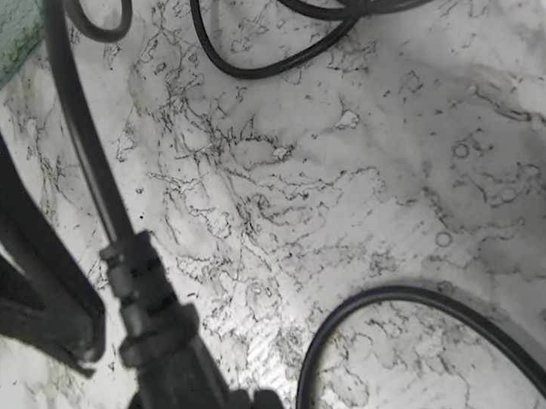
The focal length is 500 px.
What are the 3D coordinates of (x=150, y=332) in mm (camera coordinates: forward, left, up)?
(85, 21, -19)

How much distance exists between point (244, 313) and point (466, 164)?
0.10m

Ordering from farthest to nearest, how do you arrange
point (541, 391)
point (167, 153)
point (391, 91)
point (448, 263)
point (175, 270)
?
point (167, 153)
point (175, 270)
point (391, 91)
point (448, 263)
point (541, 391)

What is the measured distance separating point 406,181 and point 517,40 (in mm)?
62

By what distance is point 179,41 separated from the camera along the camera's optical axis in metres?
0.28

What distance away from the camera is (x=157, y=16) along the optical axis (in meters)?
0.30

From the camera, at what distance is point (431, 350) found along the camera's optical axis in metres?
0.18

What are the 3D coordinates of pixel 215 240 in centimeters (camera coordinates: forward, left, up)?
(23.9, 2.9, -1.4)

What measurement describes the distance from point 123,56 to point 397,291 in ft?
0.71

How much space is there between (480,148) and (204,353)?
0.14 meters

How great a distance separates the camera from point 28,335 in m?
0.12

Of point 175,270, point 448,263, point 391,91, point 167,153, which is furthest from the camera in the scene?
point 167,153

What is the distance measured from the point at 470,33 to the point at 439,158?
4.8cm

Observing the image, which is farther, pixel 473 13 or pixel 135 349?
pixel 473 13

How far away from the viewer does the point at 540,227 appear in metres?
0.18

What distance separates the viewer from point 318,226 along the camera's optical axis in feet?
0.70

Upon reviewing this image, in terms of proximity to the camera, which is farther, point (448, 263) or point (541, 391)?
point (448, 263)

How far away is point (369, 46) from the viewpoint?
8.66 inches

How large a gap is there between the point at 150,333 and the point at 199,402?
0.042 feet

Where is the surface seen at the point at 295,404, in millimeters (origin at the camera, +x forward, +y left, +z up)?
(205, -7, -70)

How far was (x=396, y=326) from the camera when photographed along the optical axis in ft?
0.63

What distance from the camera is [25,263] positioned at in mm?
107

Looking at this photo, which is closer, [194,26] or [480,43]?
[480,43]
